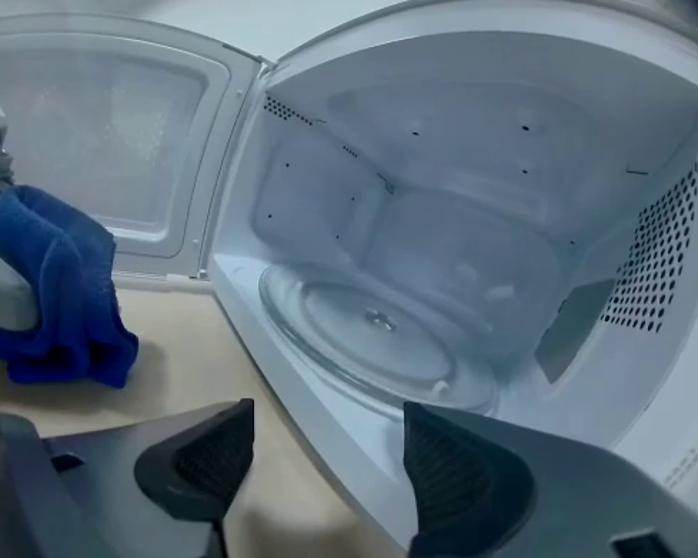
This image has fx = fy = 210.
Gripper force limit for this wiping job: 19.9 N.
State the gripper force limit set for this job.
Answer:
The gripper force limit is 19.9 N.
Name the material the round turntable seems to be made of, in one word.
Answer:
Glass
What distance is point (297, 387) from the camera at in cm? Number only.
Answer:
11.0
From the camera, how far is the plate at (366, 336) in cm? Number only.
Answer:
18.5
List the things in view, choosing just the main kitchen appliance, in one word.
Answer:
Microwave
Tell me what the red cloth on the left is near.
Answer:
The cloth is blue, near the open door.
